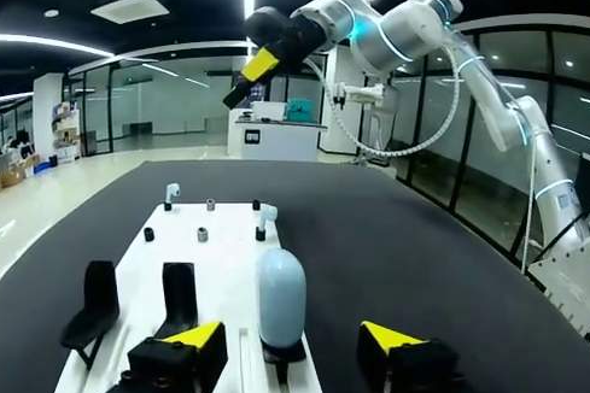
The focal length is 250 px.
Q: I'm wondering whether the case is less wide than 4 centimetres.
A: Yes.
